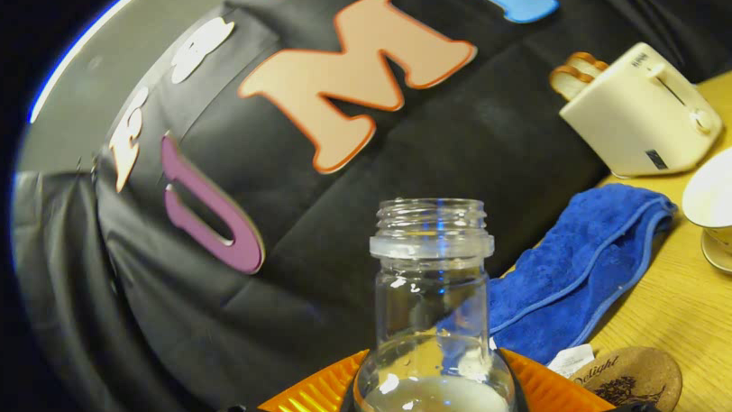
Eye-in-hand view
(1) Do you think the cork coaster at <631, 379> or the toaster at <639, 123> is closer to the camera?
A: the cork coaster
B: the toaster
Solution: A: the cork coaster
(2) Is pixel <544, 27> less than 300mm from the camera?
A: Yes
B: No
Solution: B: No
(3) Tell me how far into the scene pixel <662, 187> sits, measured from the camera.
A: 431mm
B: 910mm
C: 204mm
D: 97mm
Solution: C: 204mm
